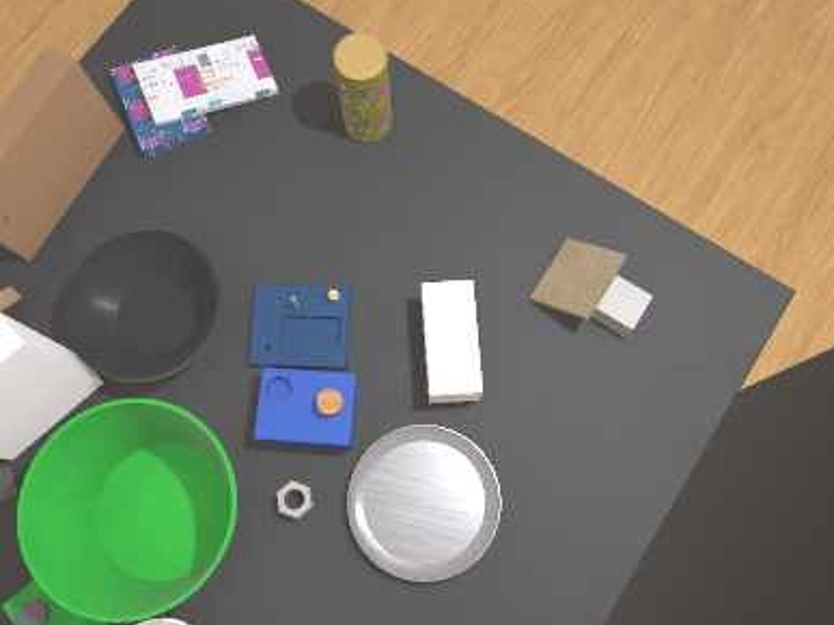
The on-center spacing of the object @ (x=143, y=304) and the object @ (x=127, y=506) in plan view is 8 in.
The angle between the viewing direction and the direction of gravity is 16 degrees.
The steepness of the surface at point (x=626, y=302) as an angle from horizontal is 0 degrees.
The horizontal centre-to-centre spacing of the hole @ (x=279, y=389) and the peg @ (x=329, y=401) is 2 in.
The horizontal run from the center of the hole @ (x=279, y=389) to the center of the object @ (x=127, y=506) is 6 in.
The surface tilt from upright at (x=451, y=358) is 90 degrees.
